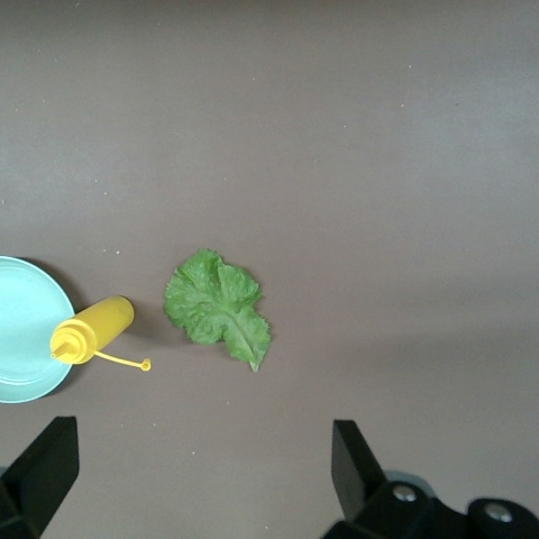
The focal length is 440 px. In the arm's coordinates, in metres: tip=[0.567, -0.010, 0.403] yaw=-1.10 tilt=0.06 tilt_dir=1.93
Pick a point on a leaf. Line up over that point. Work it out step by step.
Leaf: pixel (210, 294)
Spot straight below the gripper: (243, 285)
Error right in the image ≈ -0.043 m
Error up in the image ≈ -0.013 m
Image right, in the arm's axes = (cos(yaw), sin(yaw)) = (cos(-1.10), sin(-1.10)) = (0.454, -0.891)
Image up, in the arm's axes = (-sin(yaw), cos(yaw)) = (0.891, 0.454)
Move = error right × image right + error up × image up = -0.043 × (0.454, -0.891) + (-0.013) × (0.891, 0.454) = (-0.031, 0.032) m
New position = tip + move = (0.567, -0.010) + (-0.031, 0.032) = (0.536, 0.022) m
Length of the move = √((-0.031)² + 0.032²) = 0.045 m
Lined up to begin with (within 0.02 m)? 0.045 ≥ 0.02, so no
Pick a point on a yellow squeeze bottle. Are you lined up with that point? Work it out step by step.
Yellow squeeze bottle: pixel (79, 339)
Spot straight below the gripper: (243, 285)
Error right in the image ≈ -0.159 m
Error up in the image ≈ -0.034 m
Image right, in the arm's axes = (cos(yaw), sin(yaw)) = (cos(-1.10), sin(-1.10)) = (0.454, -0.891)
Image up, in the arm's axes = (-sin(yaw), cos(yaw)) = (0.891, 0.454)
Move = error right × image right + error up × image up = -0.159 × (0.454, -0.891) + (-0.034) × (0.891, 0.454) = (-0.102, 0.126) m
New position = tip + move = (0.567, -0.010) + (-0.102, 0.126) = (0.465, 0.116) m
Length of the move = √((-0.102)² + 0.126²) = 0.162 m
Lined up (within 0.02 m)? 0.162 ≥ 0.02, so no
